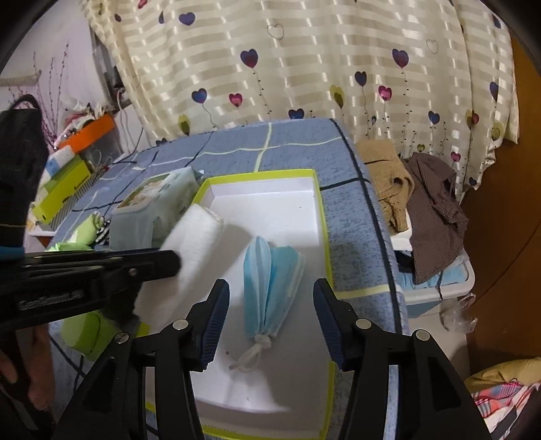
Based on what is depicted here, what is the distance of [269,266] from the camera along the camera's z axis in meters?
0.164

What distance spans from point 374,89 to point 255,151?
0.420 metres

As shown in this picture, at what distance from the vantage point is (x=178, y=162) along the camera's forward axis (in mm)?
441

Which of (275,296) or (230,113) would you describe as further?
(230,113)

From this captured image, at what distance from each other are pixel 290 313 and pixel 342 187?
175 mm

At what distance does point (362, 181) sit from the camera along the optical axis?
0.256 meters

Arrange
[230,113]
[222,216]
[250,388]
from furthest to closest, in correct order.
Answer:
[230,113]
[222,216]
[250,388]

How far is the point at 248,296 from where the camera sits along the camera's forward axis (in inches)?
6.02

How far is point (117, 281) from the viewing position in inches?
3.35

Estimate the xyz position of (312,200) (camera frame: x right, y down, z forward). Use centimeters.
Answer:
(5.5, -3.7, 26.1)

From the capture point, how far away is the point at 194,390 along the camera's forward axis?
0.411 feet

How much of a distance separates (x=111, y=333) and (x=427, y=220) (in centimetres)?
68.6

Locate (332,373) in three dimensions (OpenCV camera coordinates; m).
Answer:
(0.039, 0.089, 0.103)

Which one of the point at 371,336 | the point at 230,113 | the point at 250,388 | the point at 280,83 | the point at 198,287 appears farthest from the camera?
the point at 230,113

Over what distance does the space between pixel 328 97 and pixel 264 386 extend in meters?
0.666

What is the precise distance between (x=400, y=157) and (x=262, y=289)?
0.738 metres

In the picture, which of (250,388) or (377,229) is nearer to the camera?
(250,388)

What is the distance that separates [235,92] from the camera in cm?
52.8

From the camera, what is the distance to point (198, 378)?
133 millimetres

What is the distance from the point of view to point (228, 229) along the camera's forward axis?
0.818 ft

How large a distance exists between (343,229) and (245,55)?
0.582 m

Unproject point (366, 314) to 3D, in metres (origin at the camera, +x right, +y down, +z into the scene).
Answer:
(0.079, 0.069, 0.148)

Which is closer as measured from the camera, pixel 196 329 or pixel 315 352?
pixel 196 329
